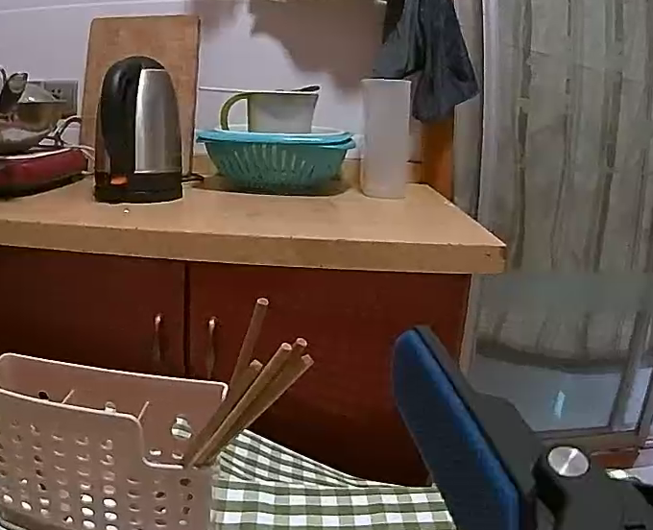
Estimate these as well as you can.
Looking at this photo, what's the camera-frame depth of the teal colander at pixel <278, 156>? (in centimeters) That's 100.3 centimeters.
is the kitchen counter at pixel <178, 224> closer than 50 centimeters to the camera no
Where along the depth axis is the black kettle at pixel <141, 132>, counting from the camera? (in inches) Close to 34.2 inches.
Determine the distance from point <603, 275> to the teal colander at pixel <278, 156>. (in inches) About 45.3 inches, straight-line.
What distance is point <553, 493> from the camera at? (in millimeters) That's 80 millimeters.
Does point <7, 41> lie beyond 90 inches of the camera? no
